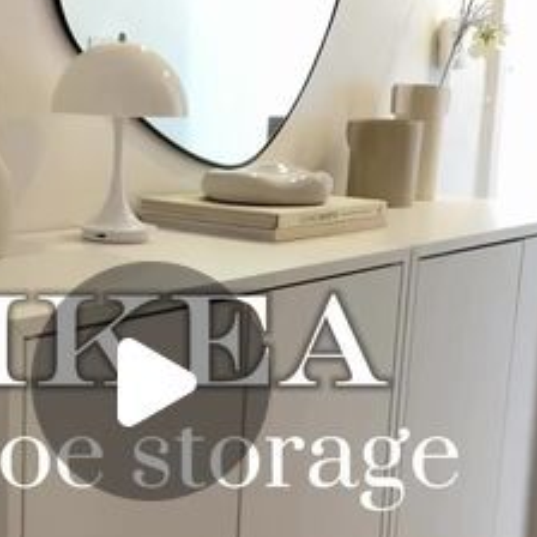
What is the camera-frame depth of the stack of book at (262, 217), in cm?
182.7
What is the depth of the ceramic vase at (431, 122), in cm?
243.2
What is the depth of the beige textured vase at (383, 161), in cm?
225.8
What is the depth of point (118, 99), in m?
1.591
